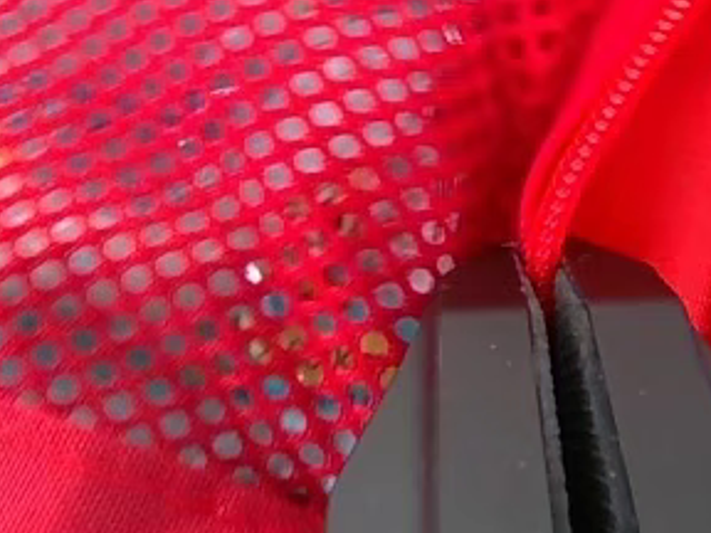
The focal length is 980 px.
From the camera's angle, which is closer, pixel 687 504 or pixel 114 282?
pixel 687 504

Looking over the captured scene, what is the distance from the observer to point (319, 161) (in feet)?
0.324

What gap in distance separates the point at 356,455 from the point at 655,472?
20 millimetres

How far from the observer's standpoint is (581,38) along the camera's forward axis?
96 mm

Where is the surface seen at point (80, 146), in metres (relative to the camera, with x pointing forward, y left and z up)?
(0.107, 0.029, 0.013)

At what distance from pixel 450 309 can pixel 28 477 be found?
0.048 meters

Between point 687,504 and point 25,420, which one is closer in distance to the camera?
point 687,504

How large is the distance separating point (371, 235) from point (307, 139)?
0.47 inches

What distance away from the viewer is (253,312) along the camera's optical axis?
99 mm

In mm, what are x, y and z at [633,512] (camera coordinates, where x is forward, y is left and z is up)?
(61, -17, -15)

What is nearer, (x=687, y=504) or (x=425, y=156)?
(x=687, y=504)

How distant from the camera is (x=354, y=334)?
9.7 centimetres

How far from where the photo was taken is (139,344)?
3.94 inches

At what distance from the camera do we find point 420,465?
66 mm

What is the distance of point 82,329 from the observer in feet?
0.334

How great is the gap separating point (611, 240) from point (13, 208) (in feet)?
0.204

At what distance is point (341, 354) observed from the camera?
0.319 ft

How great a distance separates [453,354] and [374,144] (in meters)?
0.032

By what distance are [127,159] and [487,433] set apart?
0.055 metres

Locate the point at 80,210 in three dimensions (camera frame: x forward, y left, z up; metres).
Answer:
(0.104, 0.028, 0.006)

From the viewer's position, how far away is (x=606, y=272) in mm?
82
